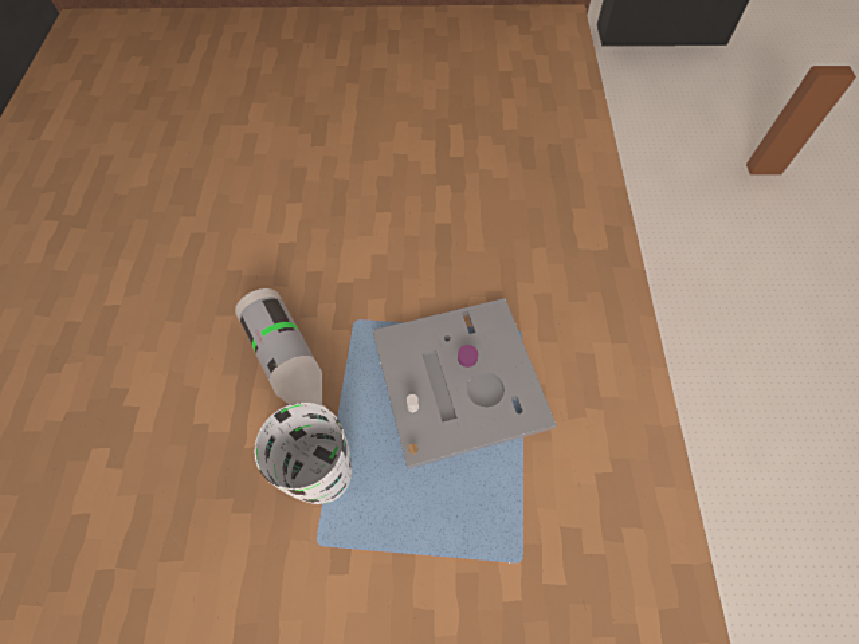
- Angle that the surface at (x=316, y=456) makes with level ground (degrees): 0 deg
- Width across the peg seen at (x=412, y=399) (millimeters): 14 mm
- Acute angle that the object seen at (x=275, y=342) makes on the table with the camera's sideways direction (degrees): 59 deg
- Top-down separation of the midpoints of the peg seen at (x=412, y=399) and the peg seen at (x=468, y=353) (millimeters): 99 mm
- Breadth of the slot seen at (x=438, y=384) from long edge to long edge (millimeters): 20 mm
